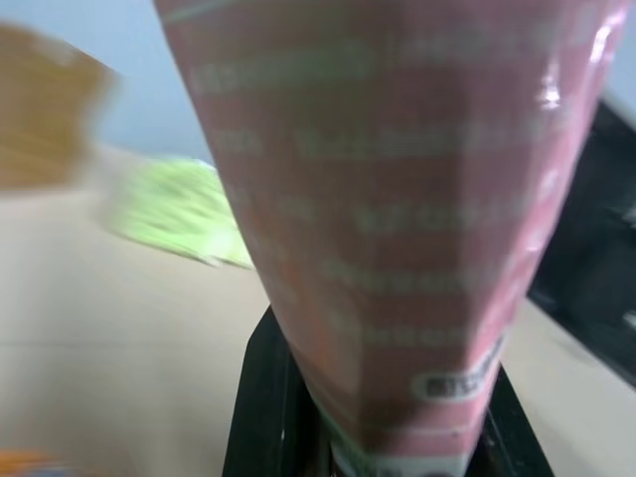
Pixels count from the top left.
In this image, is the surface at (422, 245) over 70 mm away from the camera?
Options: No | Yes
No
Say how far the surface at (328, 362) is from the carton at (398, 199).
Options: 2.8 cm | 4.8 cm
2.8 cm
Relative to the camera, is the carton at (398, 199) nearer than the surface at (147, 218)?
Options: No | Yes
Yes
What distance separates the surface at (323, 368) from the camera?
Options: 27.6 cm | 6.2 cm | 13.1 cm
6.2 cm
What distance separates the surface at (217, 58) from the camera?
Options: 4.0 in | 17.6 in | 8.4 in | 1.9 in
1.9 in
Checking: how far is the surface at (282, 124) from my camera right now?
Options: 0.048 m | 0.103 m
0.048 m
